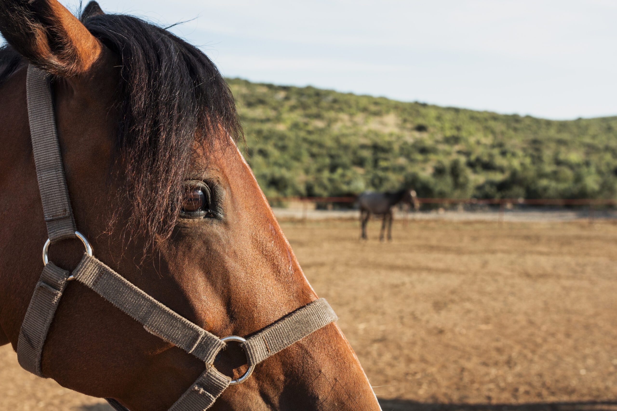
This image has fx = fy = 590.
Input: Across, is the silver ring on halter @ (77,235) bigger than 2.7 cm? True or false?
Output: True
Input: How wide does the hand have to open to take the stitched webbing strap @ (48,156)?
Output: It measures about 2.8 cm.
